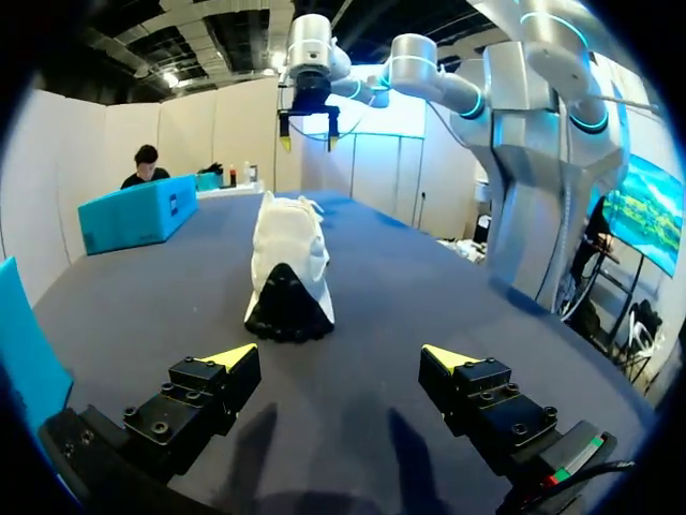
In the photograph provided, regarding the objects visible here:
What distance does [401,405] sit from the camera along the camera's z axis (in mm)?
144

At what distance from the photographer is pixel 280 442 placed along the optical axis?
11.1 cm

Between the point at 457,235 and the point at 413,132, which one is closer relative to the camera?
the point at 413,132

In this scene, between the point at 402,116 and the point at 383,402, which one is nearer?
the point at 383,402

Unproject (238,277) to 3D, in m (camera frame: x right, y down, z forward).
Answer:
(-0.149, 0.021, 0.306)

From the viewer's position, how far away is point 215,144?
1.988m

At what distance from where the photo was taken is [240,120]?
190.7 centimetres

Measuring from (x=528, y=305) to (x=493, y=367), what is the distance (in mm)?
315

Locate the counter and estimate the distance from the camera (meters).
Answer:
[429,289], 0.308 meters

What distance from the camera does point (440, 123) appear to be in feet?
6.996

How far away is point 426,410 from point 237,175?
98.87 inches

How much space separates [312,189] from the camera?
7.545 ft

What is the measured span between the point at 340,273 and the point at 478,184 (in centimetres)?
295.0

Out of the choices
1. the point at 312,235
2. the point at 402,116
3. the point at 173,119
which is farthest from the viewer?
the point at 173,119

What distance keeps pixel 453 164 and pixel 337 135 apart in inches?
101.19

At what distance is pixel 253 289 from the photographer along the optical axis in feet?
0.927

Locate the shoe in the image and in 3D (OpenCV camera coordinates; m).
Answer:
[286, 258], at (-0.043, -0.004, 0.176)

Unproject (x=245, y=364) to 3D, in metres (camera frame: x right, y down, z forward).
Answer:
(-0.042, 0.044, 0.086)

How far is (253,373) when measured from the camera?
9.4cm
